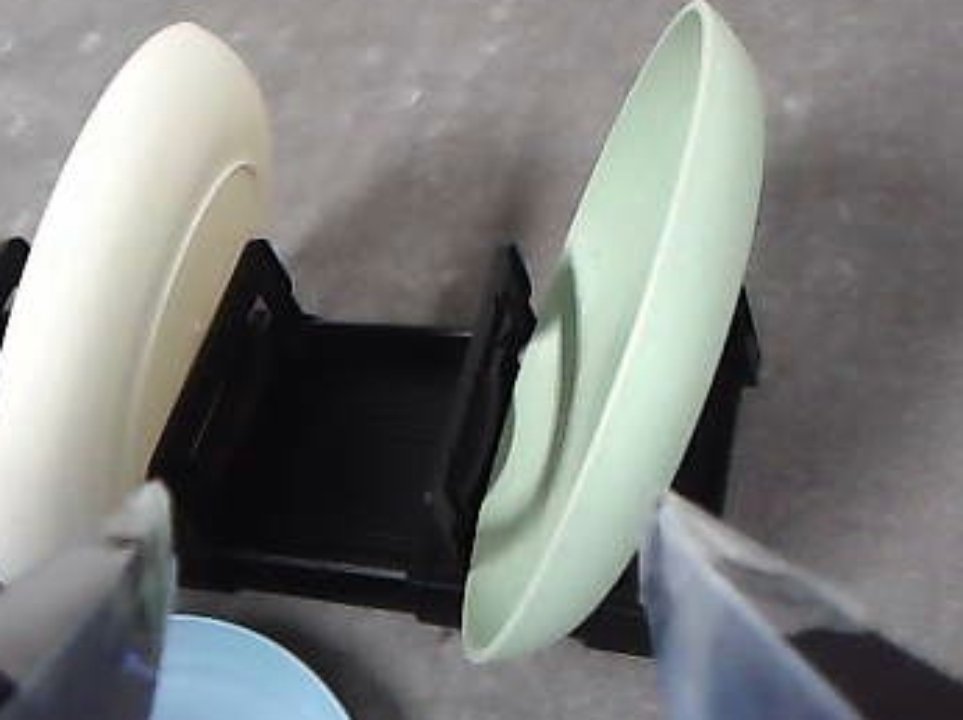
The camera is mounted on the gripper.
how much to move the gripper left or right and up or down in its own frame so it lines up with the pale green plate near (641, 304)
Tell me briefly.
Shift 5.1cm to the right and 3.1cm down.
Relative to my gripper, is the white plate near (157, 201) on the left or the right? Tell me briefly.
I'm going with left.
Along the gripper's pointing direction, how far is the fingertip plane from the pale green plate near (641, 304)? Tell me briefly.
14.1cm in the pointing direction.
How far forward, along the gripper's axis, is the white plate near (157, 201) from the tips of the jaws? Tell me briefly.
The white plate near (157, 201) is 22.4cm ahead.
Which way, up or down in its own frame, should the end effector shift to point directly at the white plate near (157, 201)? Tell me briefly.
Shift down.
